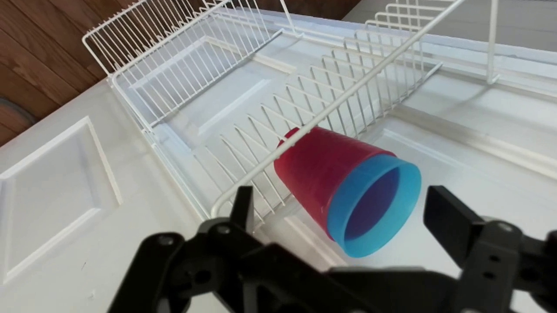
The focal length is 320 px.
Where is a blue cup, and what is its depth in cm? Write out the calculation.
Position in the image: (352, 195)
Endpoints: (341, 247), (402, 160)
Size in pixels = √((402 − 341)² + (247 − 160)²) = 106 px
Real size ≈ 6.8 cm
Distance from the camera = focal length × real size / size in pixels = 320 × 6.8 / 106 = 20.5 cm
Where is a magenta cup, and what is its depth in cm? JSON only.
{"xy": [322, 161], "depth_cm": 22.1}
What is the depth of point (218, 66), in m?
0.607
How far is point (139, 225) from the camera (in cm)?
38.3
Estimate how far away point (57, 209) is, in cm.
48.7
